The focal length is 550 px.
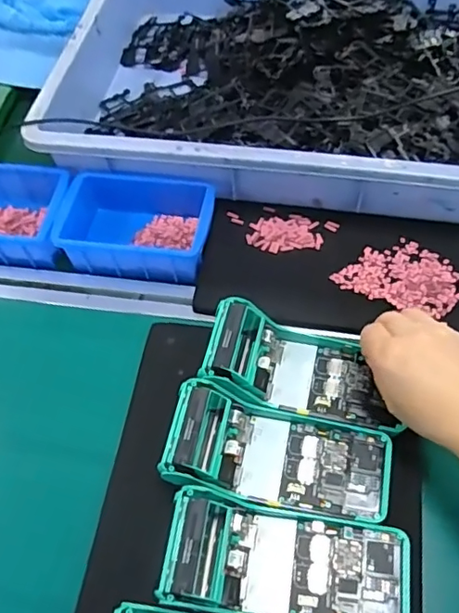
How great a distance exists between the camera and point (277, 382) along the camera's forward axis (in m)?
0.467

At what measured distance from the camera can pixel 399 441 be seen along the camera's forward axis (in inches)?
16.88

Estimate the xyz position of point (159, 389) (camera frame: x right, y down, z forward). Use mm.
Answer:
(-61, 74, 476)

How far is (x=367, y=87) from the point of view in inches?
22.48

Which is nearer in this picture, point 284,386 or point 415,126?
point 284,386

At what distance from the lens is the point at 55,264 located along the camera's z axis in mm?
578

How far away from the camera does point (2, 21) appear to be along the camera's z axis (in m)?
0.706

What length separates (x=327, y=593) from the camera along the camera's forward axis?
1.213 feet

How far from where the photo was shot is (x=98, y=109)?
684mm

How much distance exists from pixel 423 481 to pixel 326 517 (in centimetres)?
9.2

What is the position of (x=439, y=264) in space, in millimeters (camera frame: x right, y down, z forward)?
(206, -40, 532)

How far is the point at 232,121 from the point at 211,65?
4.90 inches

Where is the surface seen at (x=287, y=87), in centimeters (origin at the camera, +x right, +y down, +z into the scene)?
(6.6, -24.1, 62.4)

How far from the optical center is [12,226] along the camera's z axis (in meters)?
0.602

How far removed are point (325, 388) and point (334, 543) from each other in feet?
0.415

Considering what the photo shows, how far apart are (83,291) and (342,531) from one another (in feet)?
1.107

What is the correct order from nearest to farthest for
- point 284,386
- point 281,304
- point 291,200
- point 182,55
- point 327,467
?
point 327,467 → point 284,386 → point 281,304 → point 291,200 → point 182,55

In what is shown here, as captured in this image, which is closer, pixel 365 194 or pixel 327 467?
pixel 327 467

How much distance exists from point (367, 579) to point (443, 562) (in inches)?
3.13

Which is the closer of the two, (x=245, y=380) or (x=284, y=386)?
(x=245, y=380)

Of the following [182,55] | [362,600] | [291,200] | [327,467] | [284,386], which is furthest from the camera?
[182,55]

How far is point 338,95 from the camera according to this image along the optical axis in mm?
603

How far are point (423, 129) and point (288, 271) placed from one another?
203mm
